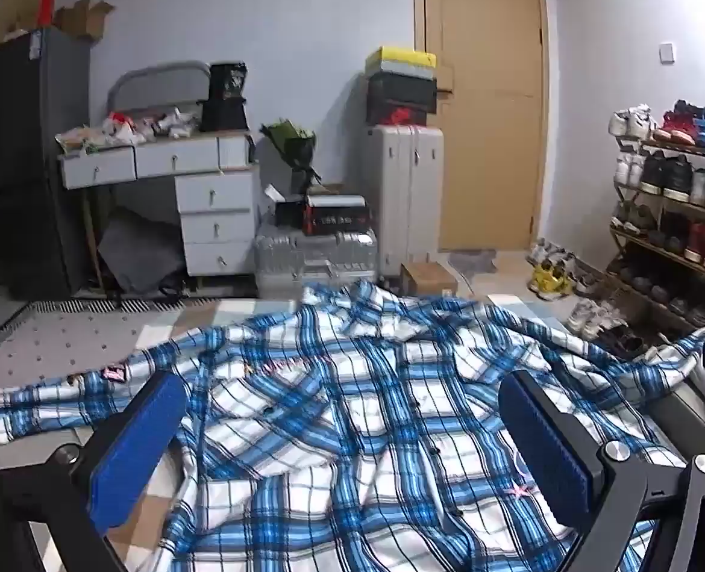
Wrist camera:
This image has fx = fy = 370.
Operator: Compute the depth of the point at 429,474 in camera coordinates.
[A] 0.276 metres
[B] 0.468 metres
Robot: A
Operator: which of the point at 307,34 and the point at 574,346 does the camera see from farther away
[A] the point at 574,346
[B] the point at 307,34
Robot: B
Operator: Who's closer to the camera, the point at 639,167 or the point at 396,186?
[A] the point at 396,186
[B] the point at 639,167
Robot: B
Operator: Is the point at 600,181 or is the point at 49,407 the farther one from the camera?
[A] the point at 600,181
[B] the point at 49,407
Robot: A
